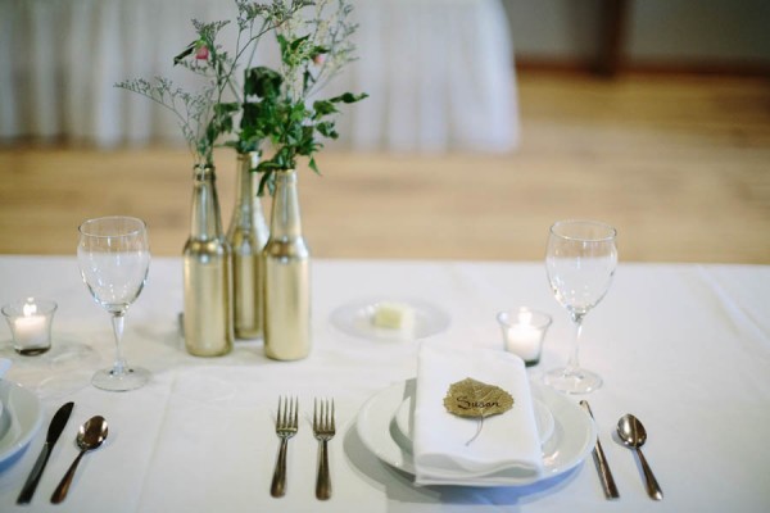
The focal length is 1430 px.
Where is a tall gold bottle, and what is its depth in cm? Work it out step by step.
Position in the image: (286, 276)
Opposite edges: (285, 171), (288, 359)
Size in the image = sqrt((288 - 285)^2 + (359 - 171)^2) = 188 px
True size ≈ 22.6 cm
Depth = focal length * true size / size in the image = 1430 * 22.6 / 188 = 171.9 cm
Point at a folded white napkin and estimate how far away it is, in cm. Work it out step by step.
Position in the image: (453, 431)
Opposite edges: (440, 340), (497, 485)
Size in the image = sqrt((497 - 440)^2 + (485 - 340)^2) = 156 px
True size ≈ 16.0 cm
Depth = focal length * true size / size in the image = 1430 * 16.0 / 156 = 146.7 cm
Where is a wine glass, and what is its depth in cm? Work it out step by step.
Position in the image: (116, 284)
Opposite edges: (111, 217), (121, 390)
Size in the image = sqrt((121 - 111)^2 + (390 - 217)^2) = 173 px
True size ≈ 20.0 cm
Depth = focal length * true size / size in the image = 1430 * 20.0 / 173 = 165.3 cm
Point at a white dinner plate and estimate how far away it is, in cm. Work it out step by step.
Position in the image: (553, 449)
Opposite edges: (356, 426), (594, 436)
Size in the image = sqrt((594 - 356)^2 + (436 - 426)^2) = 238 px
True size ≈ 25.5 cm
Depth = focal length * true size / size in the image = 1430 * 25.5 / 238 = 153.2 cm
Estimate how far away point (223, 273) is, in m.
1.73
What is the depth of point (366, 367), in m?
1.73
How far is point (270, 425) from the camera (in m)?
1.58
